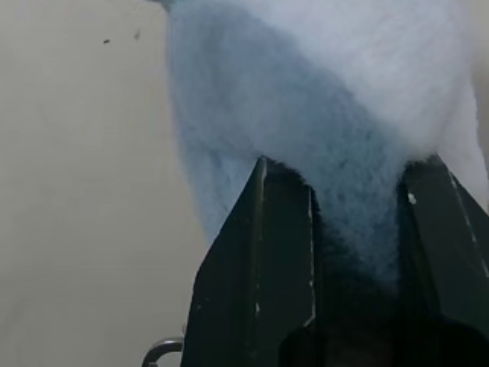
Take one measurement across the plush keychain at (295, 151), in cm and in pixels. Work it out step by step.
Real span ≈ 4.7 cm
Edges: (192, 190), (472, 85)
Apparent span = sqrt((472 - 192)^2 + (190 - 85)^2) = 299 px
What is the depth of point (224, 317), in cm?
6.1
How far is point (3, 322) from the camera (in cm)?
15.2
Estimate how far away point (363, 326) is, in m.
0.072
